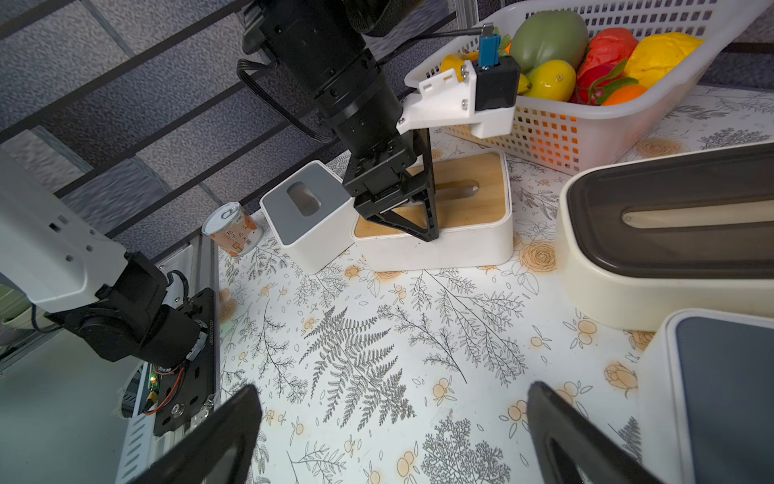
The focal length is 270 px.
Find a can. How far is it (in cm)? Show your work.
Position in the image: (229, 226)
Opposite edges: (214, 211), (250, 250)
Size in pixels = √((250 − 214)² + (250 − 211)²) = 53 px
Actual size ≈ 9.6 cm
Distance = focal length × actual size ÷ size in pixels = 270 × 9.6 ÷ 53 = 48.9 cm
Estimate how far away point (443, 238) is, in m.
0.28
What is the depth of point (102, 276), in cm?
27.1
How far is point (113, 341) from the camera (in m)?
0.29
